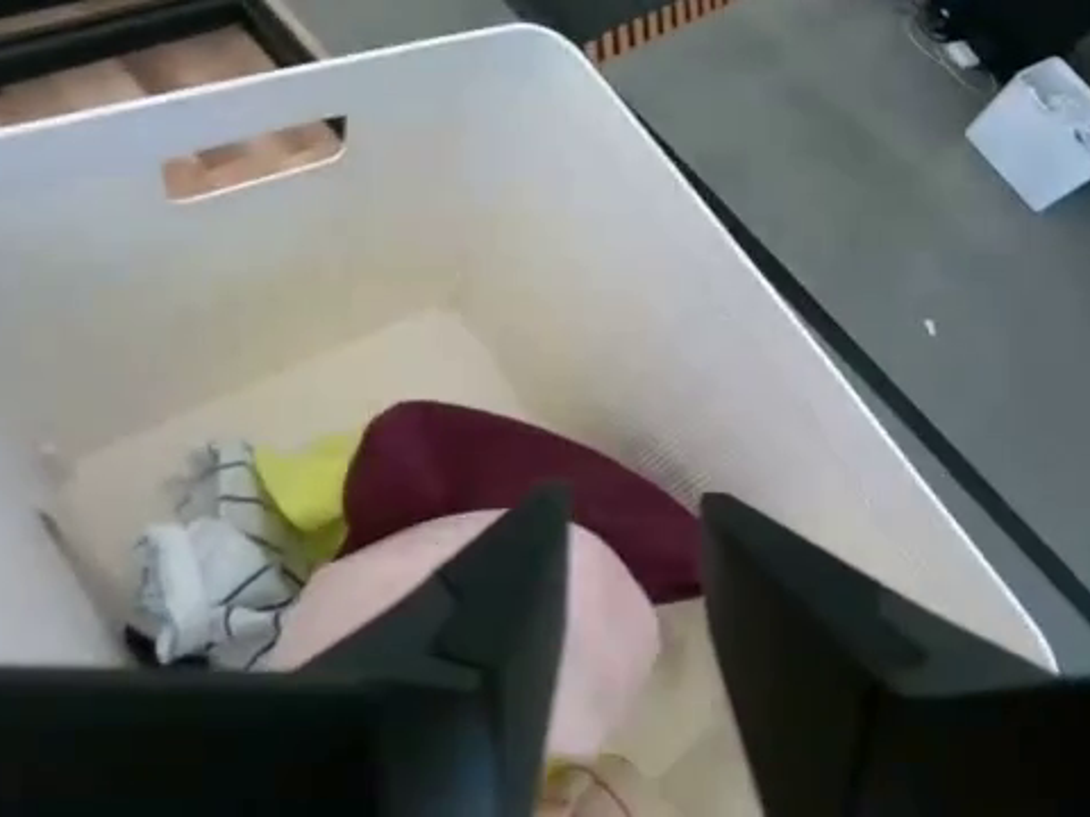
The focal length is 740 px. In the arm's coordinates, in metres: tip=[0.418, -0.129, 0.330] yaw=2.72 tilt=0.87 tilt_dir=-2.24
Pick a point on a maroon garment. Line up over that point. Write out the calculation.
Maroon garment: at (498, 464)
Spot straight below the gripper: (414, 717)
Offset right in the picture ≈ 0.016 m
Offset up in the picture ≈ 0.096 m
Picture right, in the arm's axes = (cos(yaw), sin(yaw)) = (cos(2.72), sin(2.72)) = (-0.912, 0.409)
Picture up, in the arm's axes = (-sin(yaw), cos(yaw)) = (-0.409, -0.912)
Move = offset right × picture right + offset up × picture up = 0.016 × (-0.912, 0.409) + 0.096 × (-0.409, -0.912) = (-0.054, -0.081) m
New position = tip + move = (0.418, -0.129) + (-0.054, -0.081) = (0.364, -0.210) m
Length of the move = √((-0.054)² + (-0.081)²) = 0.097 m
Lined up already (within 0.02 m)? 0.097 ≥ 0.02, so no
